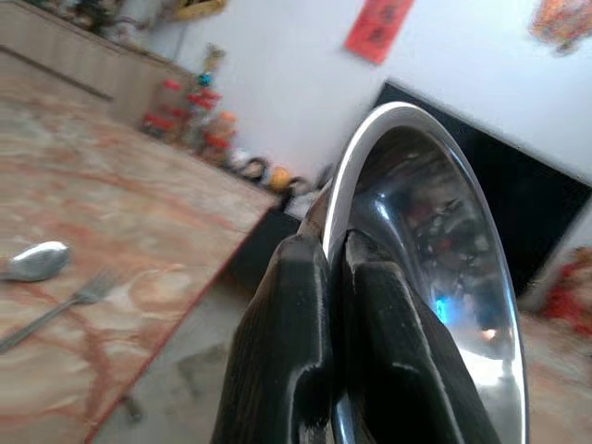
### Give the depth of the surface at <86, 231> relative to the camera.
1) 30.4 cm 2) 45.4 cm 3) 101.6 cm 4) 68.0 cm
2

### What's the 3D distance the fork @ <65, 306> to the bowl @ <435, 232>?
1) 14.5 cm 2) 6.8 cm 3) 31.2 cm 4) 3.2 cm
3

### What's the camera depth reading for the bowl @ <435, 232>?
1) 33.2 cm 2) 19.8 cm 3) 93.5 cm 4) 55.7 cm
2

